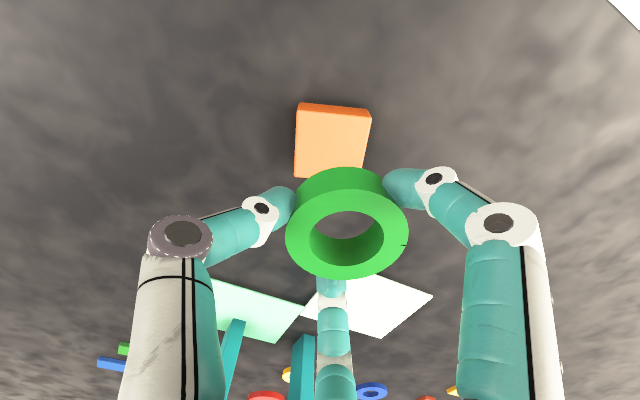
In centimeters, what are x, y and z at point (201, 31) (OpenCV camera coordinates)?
(-8.1, -11.6, 17.4)

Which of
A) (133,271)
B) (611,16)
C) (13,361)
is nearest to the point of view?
(611,16)

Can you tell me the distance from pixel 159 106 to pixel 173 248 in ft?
0.619

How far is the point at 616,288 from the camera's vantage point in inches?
12.92

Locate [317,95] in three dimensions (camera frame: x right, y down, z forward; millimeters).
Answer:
(-2, -81, 197)

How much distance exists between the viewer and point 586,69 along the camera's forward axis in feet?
0.610

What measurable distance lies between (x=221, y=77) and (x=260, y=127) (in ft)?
0.148

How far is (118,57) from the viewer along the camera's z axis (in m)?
0.183

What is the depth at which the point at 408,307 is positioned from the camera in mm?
343

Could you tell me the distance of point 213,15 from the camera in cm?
16.9

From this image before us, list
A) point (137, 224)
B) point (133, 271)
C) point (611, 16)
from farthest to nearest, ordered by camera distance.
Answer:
point (133, 271) → point (137, 224) → point (611, 16)

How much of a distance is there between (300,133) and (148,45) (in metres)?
0.123

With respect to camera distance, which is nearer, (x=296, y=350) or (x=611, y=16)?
(x=611, y=16)

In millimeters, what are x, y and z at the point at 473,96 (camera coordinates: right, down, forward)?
(120, -81, 197)

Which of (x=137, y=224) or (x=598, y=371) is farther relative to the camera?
(x=598, y=371)

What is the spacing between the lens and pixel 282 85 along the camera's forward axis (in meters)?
0.193

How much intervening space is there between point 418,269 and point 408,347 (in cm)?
19.2

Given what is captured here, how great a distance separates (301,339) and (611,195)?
1.340 feet

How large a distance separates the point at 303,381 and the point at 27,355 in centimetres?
49.2

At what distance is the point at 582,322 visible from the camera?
14.68 inches

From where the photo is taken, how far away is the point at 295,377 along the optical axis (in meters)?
0.357

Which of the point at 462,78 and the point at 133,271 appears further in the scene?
the point at 133,271

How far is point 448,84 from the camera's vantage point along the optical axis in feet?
0.630
